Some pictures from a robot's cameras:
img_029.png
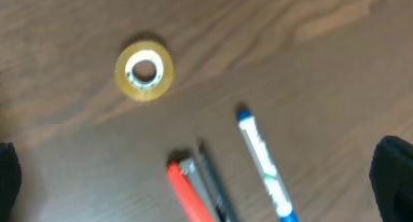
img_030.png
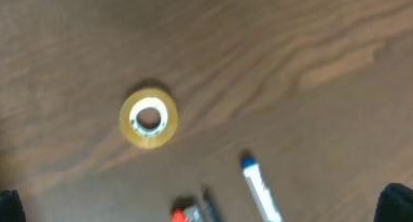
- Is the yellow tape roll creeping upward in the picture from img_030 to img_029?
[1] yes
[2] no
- [1]
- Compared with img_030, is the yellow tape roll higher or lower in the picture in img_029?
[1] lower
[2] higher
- [2]
